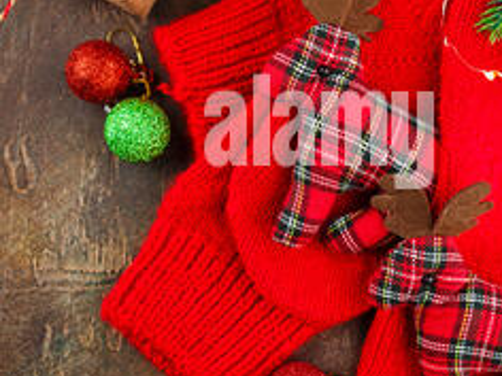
Measured in 3D, the distance from the ribbed knit cuff at (x=201, y=317) to the tartan reindeer toy at (x=339, y=109) is 11.9 centimetres.
Side to side, the width of the ribbed knit cuff at (x=201, y=317) is about 8.0 centimetres.
The estimated depth of the ribbed knit cuff at (x=201, y=317) from the camera is 50.1 centimetres.
